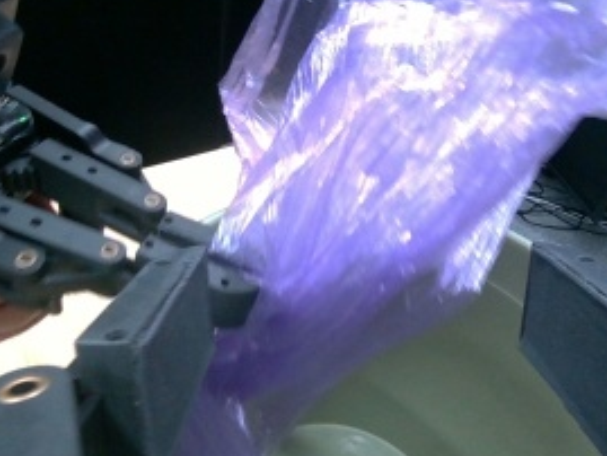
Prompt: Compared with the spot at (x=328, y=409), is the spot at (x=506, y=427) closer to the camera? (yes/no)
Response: Yes

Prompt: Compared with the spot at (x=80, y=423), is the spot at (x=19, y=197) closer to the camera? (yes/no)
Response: No

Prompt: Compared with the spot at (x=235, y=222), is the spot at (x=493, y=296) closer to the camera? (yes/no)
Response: No

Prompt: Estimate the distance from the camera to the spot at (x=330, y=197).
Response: ~14.7 centimetres

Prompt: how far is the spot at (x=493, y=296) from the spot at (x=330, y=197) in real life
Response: ~16.3 centimetres

